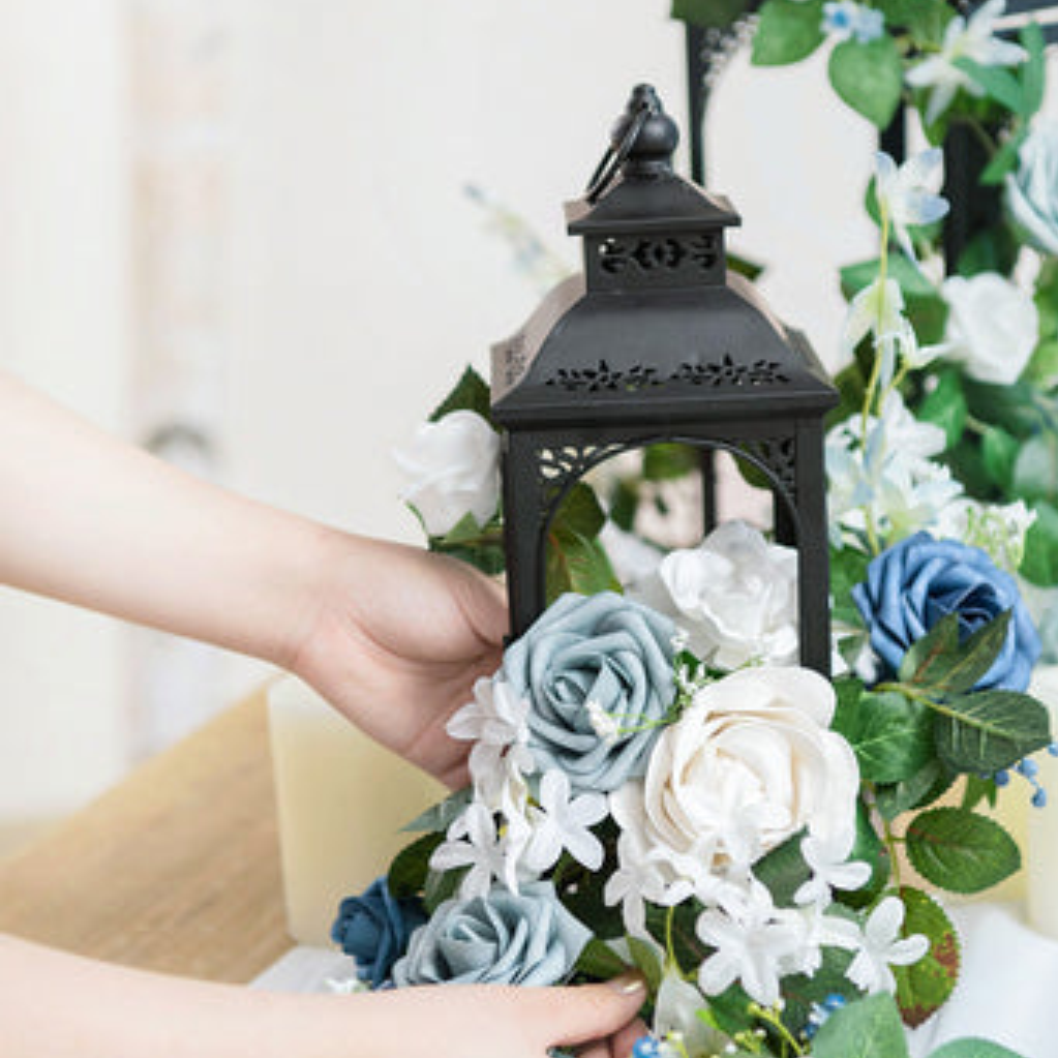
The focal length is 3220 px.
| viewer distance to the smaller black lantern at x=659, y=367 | 0.99 m |
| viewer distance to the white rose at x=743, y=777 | 0.96 m |
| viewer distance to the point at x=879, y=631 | 1.03 m |
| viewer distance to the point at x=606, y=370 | 0.99 m |
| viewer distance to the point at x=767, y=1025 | 0.99 m |
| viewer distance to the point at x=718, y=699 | 0.96 m |
